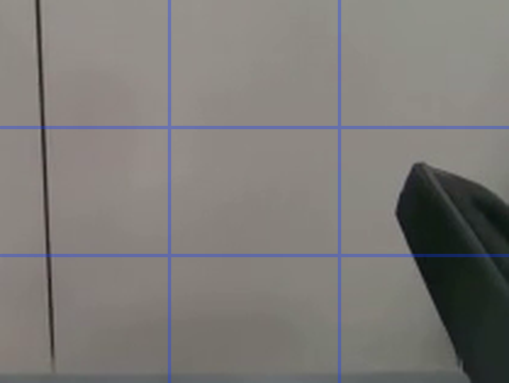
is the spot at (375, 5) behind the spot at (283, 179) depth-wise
no

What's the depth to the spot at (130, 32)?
around 512 mm

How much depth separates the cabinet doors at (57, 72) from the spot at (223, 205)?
around 109 mm

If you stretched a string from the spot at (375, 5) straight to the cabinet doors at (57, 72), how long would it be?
around 208 mm

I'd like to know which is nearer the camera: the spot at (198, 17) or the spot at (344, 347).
the spot at (198, 17)

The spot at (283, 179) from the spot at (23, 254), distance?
around 217 mm

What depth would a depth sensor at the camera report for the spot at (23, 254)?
around 629 mm

